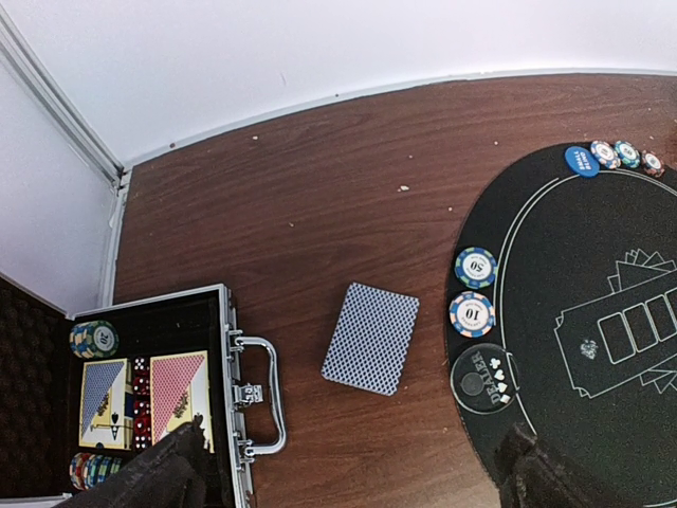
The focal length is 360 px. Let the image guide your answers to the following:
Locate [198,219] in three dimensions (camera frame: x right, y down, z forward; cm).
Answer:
(-17.7, -5.3, 39.4)

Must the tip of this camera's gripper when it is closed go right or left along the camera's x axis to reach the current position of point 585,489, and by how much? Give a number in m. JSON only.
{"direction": "right", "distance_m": 0.049}

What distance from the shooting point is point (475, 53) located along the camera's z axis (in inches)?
17.53

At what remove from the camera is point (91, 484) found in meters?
0.23

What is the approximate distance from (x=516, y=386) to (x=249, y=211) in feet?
1.07

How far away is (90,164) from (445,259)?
52.6 centimetres

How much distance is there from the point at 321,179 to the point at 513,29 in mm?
372

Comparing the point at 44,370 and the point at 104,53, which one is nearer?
the point at 44,370

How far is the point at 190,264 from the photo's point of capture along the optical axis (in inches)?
14.48

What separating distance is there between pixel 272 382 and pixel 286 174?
0.783 ft

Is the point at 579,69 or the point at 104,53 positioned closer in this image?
the point at 104,53

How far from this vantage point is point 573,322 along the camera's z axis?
0.29 m

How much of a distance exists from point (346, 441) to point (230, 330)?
0.14 metres

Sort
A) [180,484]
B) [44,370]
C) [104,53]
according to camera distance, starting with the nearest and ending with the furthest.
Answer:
[180,484] < [44,370] < [104,53]

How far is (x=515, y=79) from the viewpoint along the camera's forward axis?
0.45 m

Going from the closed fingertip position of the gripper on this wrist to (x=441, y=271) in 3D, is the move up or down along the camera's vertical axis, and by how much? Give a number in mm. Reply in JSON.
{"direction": "up", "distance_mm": 46}

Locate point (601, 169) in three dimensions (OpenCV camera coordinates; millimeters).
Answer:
(317, -118, 358)

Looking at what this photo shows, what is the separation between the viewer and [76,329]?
29.9 cm

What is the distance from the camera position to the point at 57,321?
0.998 ft

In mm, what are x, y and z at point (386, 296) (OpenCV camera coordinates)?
(34, 28, 308)

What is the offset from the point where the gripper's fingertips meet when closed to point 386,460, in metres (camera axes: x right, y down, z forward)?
(0.031, 0.107, 0.166)

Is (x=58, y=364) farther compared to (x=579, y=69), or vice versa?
(x=579, y=69)

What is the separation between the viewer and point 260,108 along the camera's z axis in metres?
0.48

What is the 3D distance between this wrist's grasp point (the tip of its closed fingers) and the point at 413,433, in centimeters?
20.1

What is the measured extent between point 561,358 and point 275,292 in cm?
27.6

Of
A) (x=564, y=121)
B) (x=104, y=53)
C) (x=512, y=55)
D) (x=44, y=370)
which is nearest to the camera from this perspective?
(x=44, y=370)

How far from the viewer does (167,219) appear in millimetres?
402
